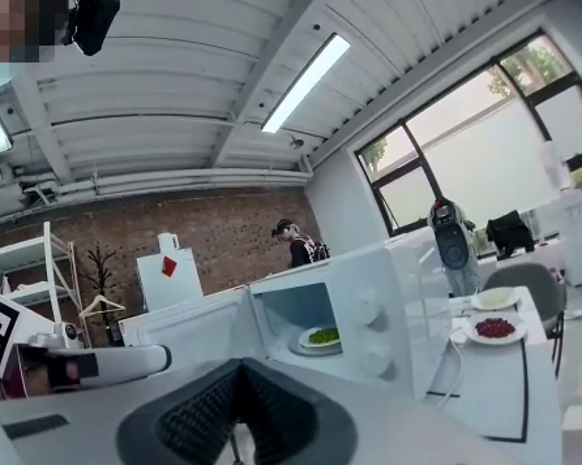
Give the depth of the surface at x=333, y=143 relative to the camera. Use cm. 309.7 cm
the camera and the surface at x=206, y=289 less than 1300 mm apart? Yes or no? no
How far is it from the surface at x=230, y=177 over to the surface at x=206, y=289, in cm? 150.9 cm
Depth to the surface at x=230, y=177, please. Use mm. 2552 mm
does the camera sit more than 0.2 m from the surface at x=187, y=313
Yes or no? yes
